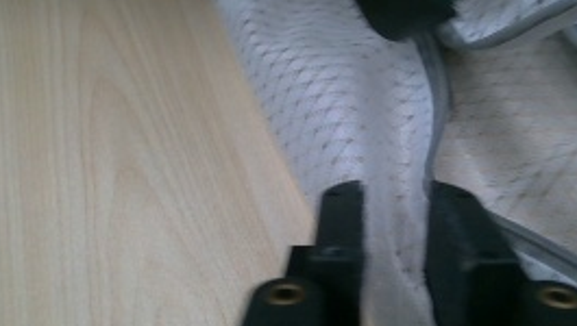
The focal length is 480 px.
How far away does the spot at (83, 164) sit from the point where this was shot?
170 mm.

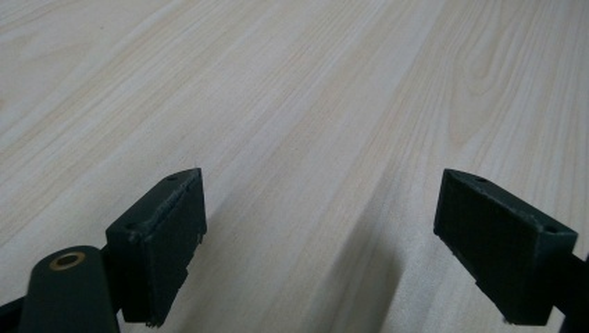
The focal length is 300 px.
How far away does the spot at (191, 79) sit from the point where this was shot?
136 mm.

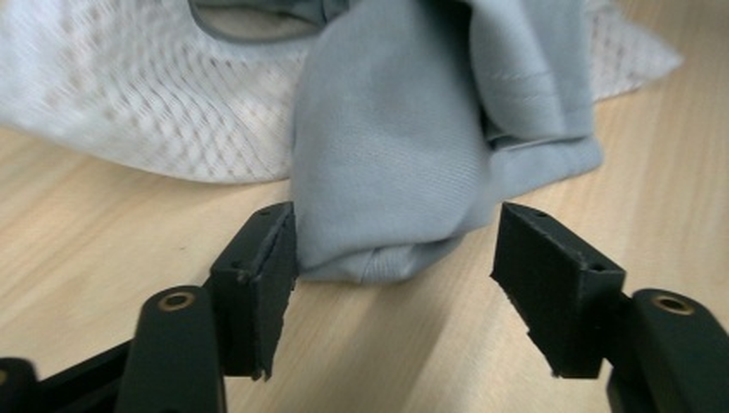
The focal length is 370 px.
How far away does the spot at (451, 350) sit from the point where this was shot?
117 mm.

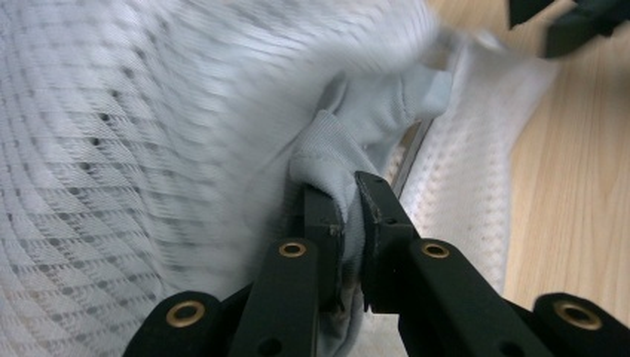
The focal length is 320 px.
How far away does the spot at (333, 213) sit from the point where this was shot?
85 mm.

